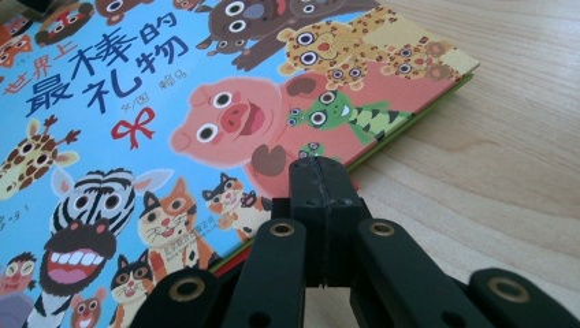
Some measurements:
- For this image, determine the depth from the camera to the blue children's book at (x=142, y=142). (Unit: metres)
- 0.134 metres.
